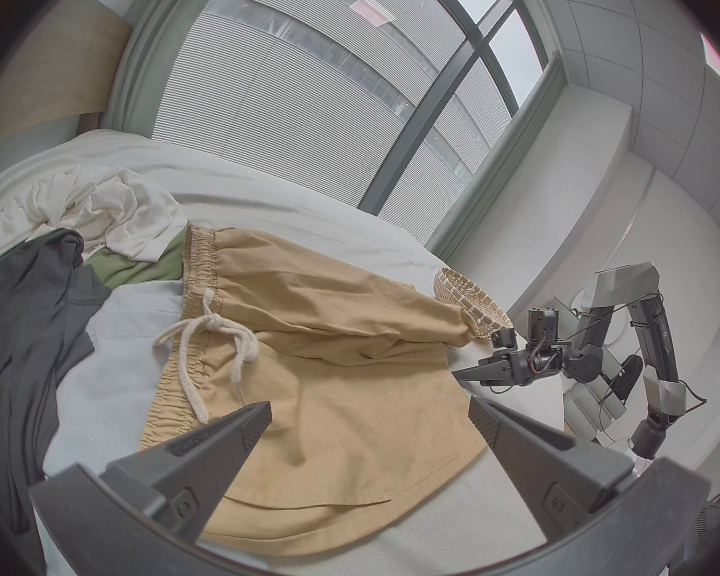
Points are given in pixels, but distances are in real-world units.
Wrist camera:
the spot at (372, 239) distance from the spot at (253, 263): 63 cm.
foreground pick, the spot at (253, 263) vs the spot at (259, 424): The spot at (259, 424).
camera depth of the spot at (439, 221): 183 cm.
the spot at (372, 239) compared to the spot at (406, 247), nearer: The spot at (372, 239).
